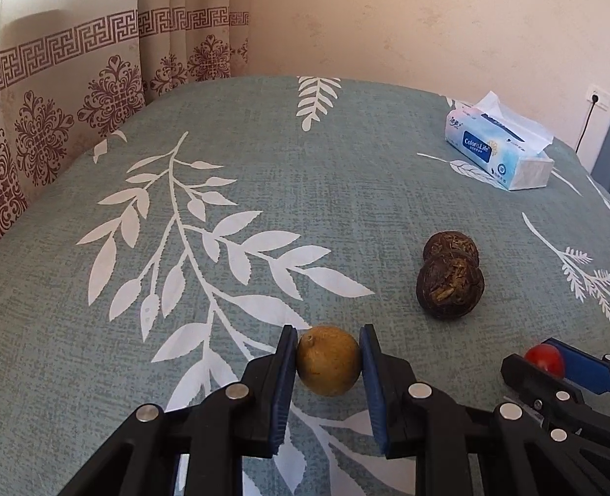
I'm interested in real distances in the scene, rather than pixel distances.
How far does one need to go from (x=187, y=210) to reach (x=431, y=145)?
287 millimetres

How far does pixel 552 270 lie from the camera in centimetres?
19.2

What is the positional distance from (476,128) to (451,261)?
0.237 metres

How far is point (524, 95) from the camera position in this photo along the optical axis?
872mm

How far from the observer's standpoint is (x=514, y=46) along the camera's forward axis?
0.749 m

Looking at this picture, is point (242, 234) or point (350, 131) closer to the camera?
point (242, 234)

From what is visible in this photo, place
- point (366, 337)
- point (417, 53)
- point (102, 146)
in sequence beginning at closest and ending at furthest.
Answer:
point (366, 337)
point (102, 146)
point (417, 53)

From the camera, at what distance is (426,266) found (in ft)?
0.533

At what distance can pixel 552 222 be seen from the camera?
0.238 metres

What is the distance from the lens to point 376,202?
9.27 inches

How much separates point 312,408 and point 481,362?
9.9cm

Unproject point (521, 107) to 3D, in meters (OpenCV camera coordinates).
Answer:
(0.876, -0.596, 0.907)

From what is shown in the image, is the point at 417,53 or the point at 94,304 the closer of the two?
the point at 94,304

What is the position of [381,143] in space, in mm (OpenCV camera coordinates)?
(85, -118, 318)

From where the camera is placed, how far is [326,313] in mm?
164

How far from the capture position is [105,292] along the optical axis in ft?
0.524

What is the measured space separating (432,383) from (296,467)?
0.260ft

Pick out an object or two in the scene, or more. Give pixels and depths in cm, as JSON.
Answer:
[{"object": "yellow-brown fruit", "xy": [328, 360], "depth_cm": 10.3}]
